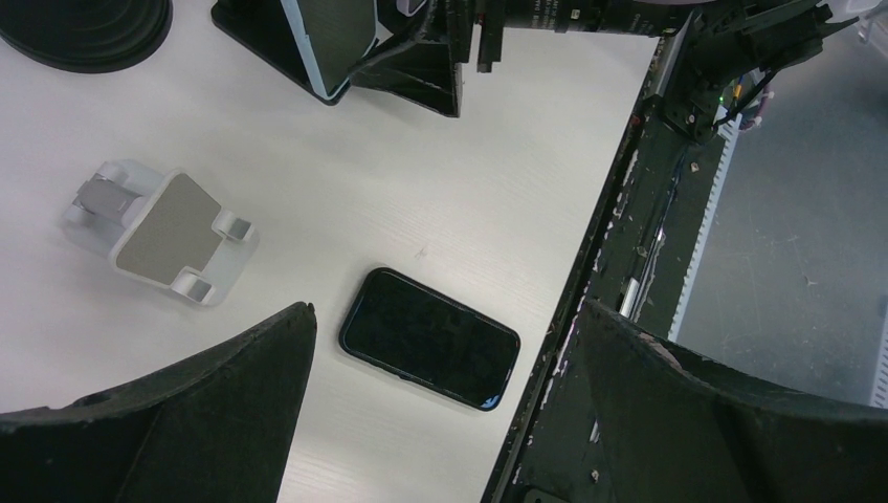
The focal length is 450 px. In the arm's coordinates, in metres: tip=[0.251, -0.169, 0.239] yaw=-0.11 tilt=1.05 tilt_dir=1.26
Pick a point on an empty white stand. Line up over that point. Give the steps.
Empty white stand: pixel (168, 236)
Spot straight below the gripper: (359, 312)
Offset right in the image ≈ -0.120 m
Offset up in the image ≈ 0.044 m
Image right, in the arm's axes = (cos(yaw), sin(yaw)) = (cos(-0.11), sin(-0.11)) = (0.994, -0.110)
Image up, in the arm's axes = (-sin(yaw), cos(yaw)) = (0.110, 0.994)
Move = offset right × image right + offset up × image up = -0.120 × (0.994, -0.110) + 0.044 × (0.110, 0.994) = (-0.114, 0.057) m
New position = tip + move = (0.251, -0.169) + (-0.114, 0.057) = (0.137, -0.112) m
Length of the move = √((-0.114)² + 0.057²) = 0.127 m
Already lined up (within 0.02 m)? 0.127 ≥ 0.02, so no
